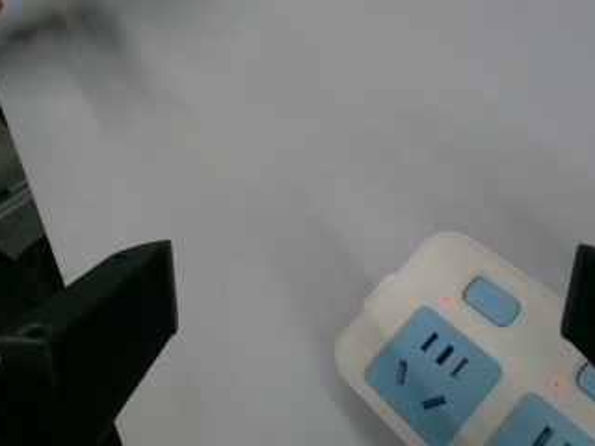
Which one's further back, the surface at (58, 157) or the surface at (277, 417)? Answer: The farther one is the surface at (58, 157).
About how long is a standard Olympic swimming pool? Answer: An Olympic swimming pool is 50 metres long.
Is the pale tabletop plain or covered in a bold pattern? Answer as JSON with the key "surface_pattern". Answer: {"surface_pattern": "plain"}
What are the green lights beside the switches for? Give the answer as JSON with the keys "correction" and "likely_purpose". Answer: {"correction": "the small lights beside the switches are red, not green", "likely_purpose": "to show that the power is on"}
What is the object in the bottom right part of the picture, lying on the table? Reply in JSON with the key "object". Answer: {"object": "power strip"}
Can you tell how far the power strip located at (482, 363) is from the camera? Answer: Its depth is about 0.129 m.
